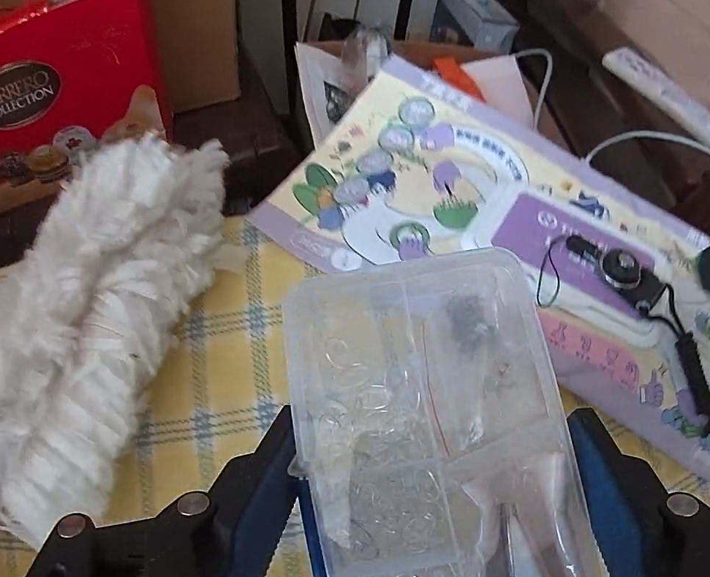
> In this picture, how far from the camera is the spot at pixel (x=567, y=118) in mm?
The depth is 548 mm.
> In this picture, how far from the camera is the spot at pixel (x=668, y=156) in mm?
The depth is 366 mm.
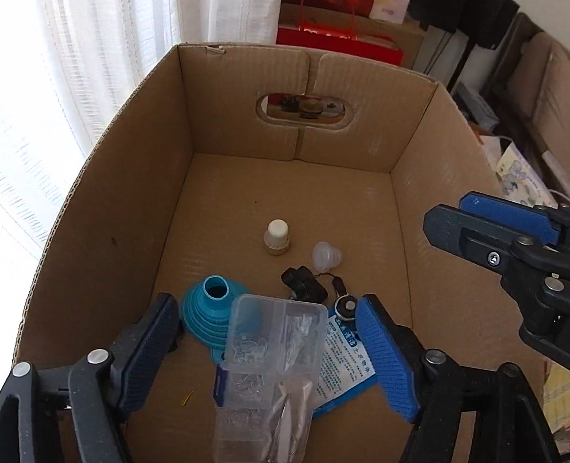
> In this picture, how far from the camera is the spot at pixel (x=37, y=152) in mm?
The depth is 136 mm.
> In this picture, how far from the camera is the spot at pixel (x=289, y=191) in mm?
The depth is 308 mm.
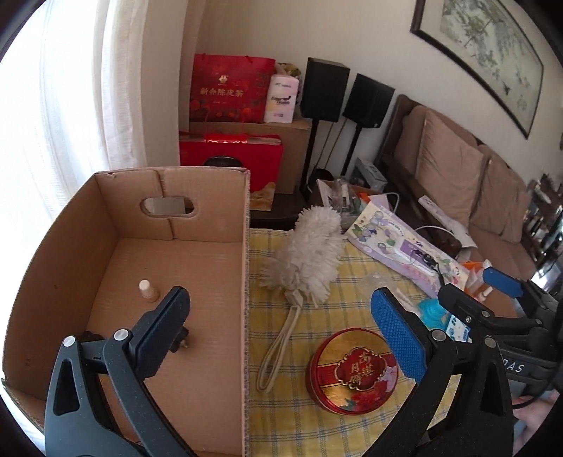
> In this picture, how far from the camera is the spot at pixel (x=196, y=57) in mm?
The depth is 427 mm.
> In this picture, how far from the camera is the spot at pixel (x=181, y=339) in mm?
The depth is 212 mm.
